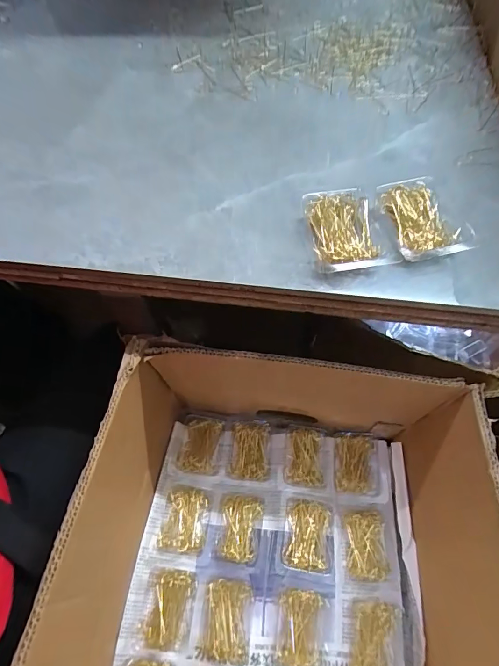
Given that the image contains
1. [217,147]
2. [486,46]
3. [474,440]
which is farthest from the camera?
[486,46]

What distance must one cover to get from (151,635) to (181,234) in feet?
1.404

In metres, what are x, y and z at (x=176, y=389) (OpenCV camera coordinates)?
(-0.096, 0.075, 0.497)

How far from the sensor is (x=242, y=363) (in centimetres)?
36.7

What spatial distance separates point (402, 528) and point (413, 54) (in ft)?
1.948

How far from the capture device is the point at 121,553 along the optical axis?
0.407 m

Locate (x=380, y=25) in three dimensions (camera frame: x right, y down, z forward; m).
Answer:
(0.180, -0.423, 0.515)

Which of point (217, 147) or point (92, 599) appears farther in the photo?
point (217, 147)

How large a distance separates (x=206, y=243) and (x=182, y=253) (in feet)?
0.081

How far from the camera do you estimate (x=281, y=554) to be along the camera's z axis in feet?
1.459

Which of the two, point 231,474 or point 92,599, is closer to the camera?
point 92,599

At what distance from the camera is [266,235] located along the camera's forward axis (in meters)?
0.336

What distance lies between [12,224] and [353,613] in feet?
1.799

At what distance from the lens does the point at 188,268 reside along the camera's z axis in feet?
1.063

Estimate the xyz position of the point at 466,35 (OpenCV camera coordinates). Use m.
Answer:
(0.285, -0.391, 0.493)

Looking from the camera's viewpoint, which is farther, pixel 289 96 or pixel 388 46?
pixel 388 46

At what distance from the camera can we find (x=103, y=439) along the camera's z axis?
0.321 m

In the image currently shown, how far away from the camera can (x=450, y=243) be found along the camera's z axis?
313 millimetres

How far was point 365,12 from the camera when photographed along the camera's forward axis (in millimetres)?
537

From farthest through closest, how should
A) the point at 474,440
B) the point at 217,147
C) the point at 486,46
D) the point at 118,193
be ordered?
the point at 486,46
the point at 217,147
the point at 118,193
the point at 474,440

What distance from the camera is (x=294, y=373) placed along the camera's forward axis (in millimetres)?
372

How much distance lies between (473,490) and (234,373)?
0.238 m

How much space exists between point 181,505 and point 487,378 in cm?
48.6
